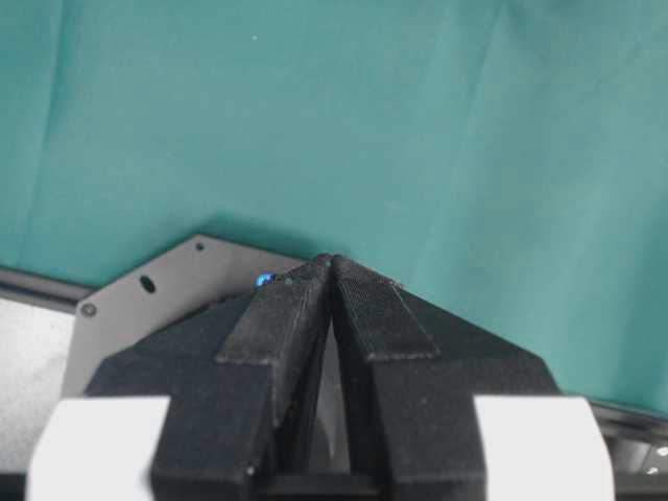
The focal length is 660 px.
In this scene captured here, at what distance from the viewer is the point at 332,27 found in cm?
43.1

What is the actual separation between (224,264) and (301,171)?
0.082 meters

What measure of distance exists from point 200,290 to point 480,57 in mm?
246

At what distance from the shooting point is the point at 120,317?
45.7 cm

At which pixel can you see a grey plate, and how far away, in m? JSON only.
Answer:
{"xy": [158, 287], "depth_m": 0.454}

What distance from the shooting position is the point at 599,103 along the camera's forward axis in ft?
1.499

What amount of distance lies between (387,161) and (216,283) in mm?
144

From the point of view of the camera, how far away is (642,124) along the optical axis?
0.463 m

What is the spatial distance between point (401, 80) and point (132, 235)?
21.1cm

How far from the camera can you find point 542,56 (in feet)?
1.464

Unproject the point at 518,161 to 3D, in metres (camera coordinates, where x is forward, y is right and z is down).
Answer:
(0.463, 0.137, -0.059)

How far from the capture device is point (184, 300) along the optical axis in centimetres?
45.7

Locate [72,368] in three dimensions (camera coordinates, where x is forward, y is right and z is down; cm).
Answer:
(46.7, -17.6, 8.7)

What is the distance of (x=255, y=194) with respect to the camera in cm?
45.6

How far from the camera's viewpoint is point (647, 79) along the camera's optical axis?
45.5 cm
